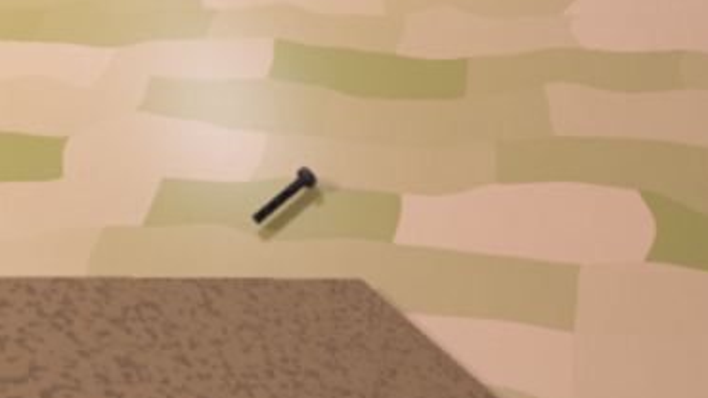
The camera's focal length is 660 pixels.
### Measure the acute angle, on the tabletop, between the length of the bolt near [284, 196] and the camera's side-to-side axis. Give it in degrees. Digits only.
46

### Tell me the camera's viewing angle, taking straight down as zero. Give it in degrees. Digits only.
37

